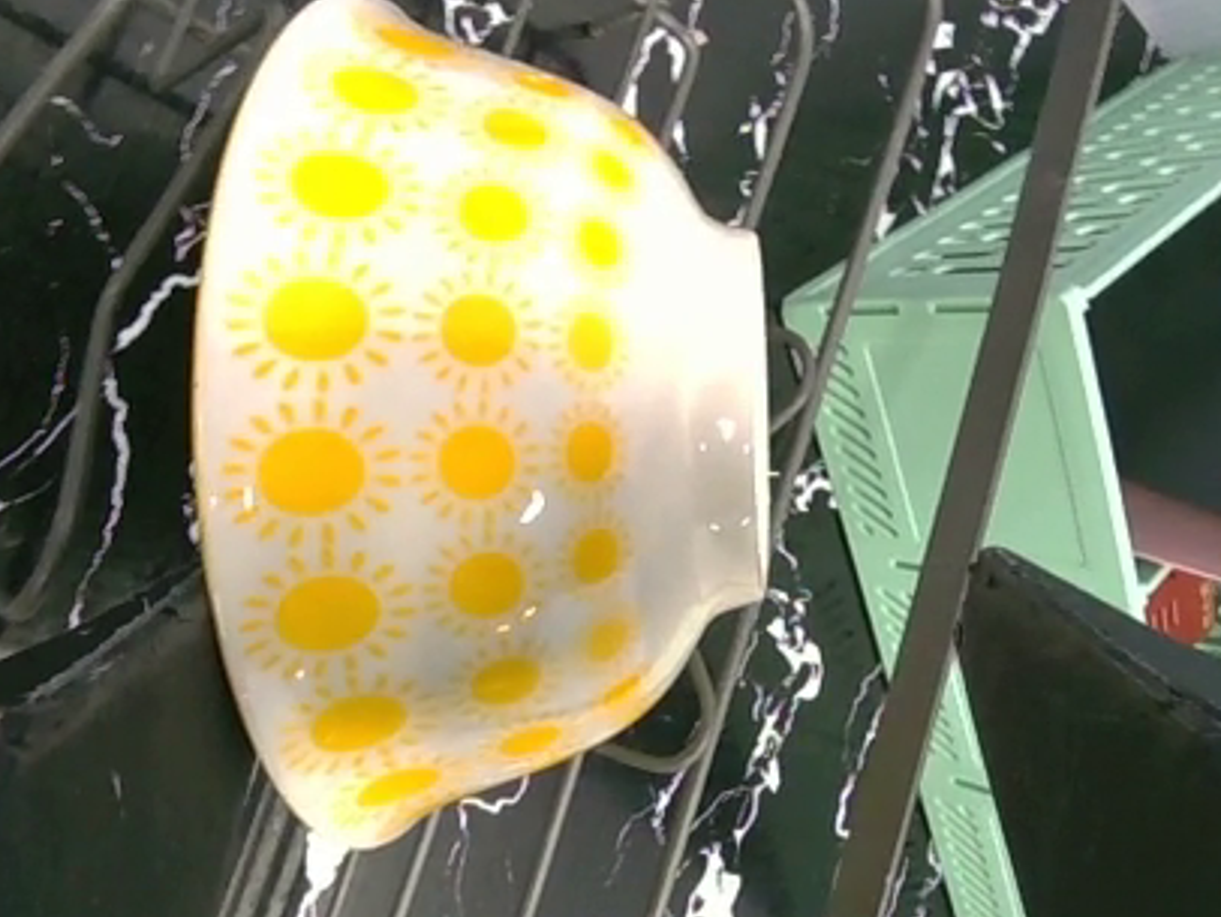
Given the green organiser at [1201, 124] and the yellow-dotted bowl, return the one closer to the camera. Use a full sentence. Of the two, the green organiser at [1201, 124] and the yellow-dotted bowl, the one nearest the camera is the yellow-dotted bowl.
how wide would u say the yellow-dotted bowl is
Use a full sentence. The span of the yellow-dotted bowl from edge to edge is 6.6cm.
